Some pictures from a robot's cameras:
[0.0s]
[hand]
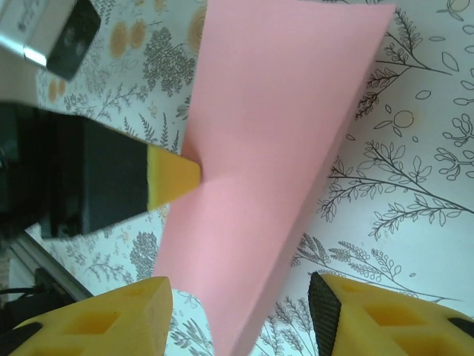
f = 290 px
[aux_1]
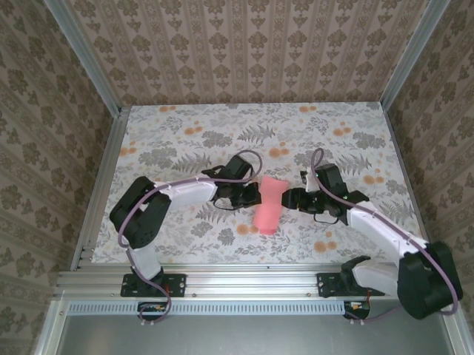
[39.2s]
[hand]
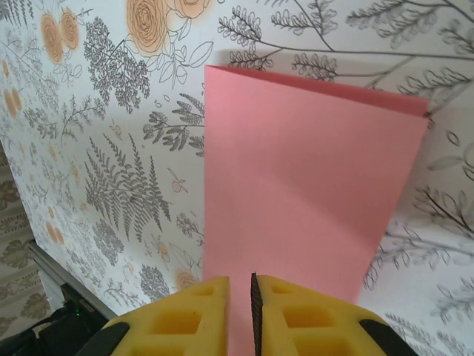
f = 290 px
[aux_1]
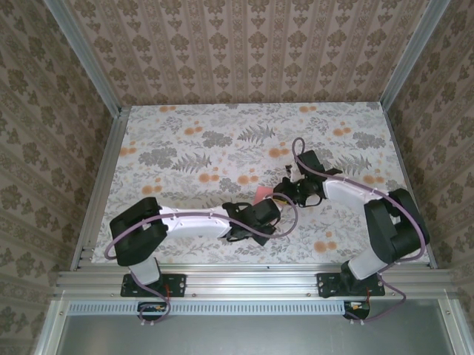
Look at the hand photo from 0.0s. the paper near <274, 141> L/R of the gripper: Right.
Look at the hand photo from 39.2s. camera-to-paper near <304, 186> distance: 12.1cm.
